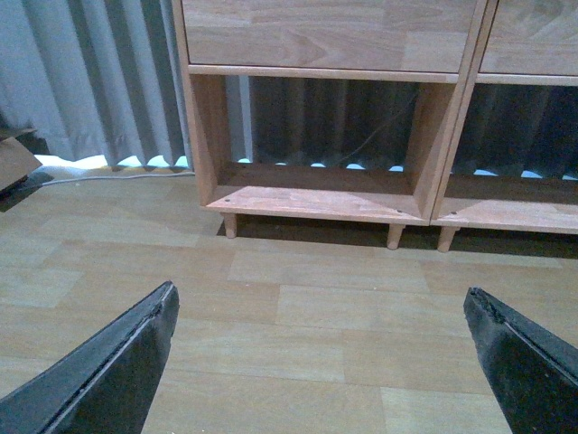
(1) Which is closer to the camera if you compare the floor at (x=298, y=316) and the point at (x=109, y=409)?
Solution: I'd say the point at (x=109, y=409).
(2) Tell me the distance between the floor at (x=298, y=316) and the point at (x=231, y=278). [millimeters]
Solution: Best guess: 202 millimeters.
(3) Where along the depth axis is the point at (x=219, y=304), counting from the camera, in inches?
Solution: Depth: 32.7 inches.
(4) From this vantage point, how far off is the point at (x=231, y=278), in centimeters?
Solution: The point at (x=231, y=278) sits about 89.8 centimeters away.
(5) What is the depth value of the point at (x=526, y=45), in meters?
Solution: About 0.672 meters from the camera.
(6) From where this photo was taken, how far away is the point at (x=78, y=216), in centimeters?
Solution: Maybe 110.7 centimeters.
